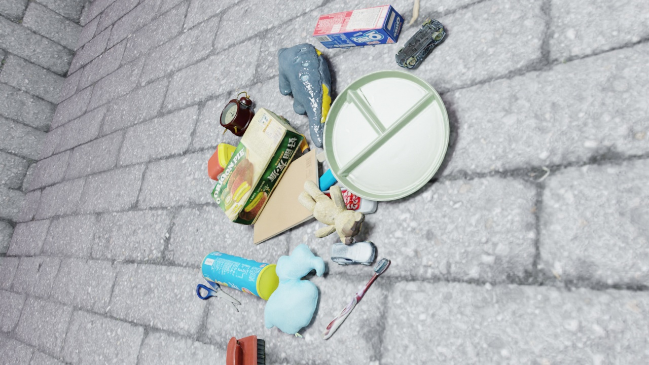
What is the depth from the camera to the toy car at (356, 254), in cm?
82.4
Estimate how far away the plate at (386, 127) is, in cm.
81.3
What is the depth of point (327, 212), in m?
0.817
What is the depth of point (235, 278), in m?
0.945
